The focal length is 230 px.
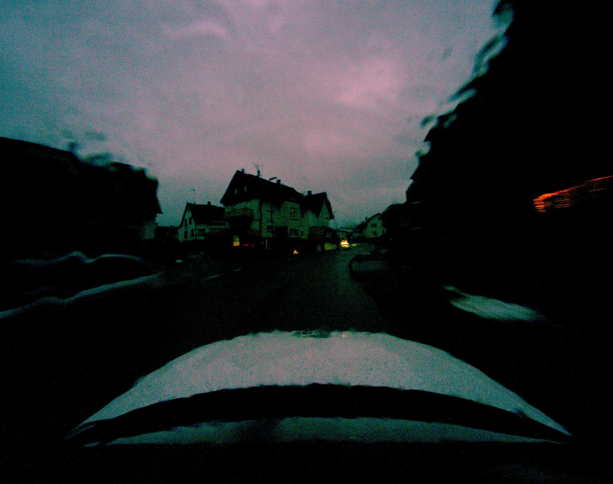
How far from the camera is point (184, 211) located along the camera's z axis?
5066 cm

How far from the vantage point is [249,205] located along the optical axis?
32271 millimetres

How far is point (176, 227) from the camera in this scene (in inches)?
2366

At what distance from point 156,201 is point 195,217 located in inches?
1107

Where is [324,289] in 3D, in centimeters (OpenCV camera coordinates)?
(62, 154, 759)

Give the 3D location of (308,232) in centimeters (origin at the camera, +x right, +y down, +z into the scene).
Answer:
(40, -162, 3963)

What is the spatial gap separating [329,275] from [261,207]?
22.7m

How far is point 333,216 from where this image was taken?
5789cm

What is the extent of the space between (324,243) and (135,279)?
39.3m

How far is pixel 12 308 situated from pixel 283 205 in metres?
31.8

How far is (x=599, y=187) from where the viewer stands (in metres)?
5.93

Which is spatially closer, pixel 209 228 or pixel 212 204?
pixel 209 228

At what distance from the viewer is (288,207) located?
33.7 metres

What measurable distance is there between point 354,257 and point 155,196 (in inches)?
737

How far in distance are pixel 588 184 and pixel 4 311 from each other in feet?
43.0

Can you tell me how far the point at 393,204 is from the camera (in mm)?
43014

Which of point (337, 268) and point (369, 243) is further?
point (369, 243)

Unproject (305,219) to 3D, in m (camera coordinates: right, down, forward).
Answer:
(-0.12, -3.64, 39.14)

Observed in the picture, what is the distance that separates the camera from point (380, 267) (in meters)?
12.1

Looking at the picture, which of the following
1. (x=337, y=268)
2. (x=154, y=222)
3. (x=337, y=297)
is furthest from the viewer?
(x=154, y=222)

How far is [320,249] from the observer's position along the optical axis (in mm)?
39096

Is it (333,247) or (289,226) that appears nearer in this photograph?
(289,226)

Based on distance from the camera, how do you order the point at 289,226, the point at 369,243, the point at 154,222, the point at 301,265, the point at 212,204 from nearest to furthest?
the point at 301,265 < the point at 154,222 < the point at 289,226 < the point at 212,204 < the point at 369,243
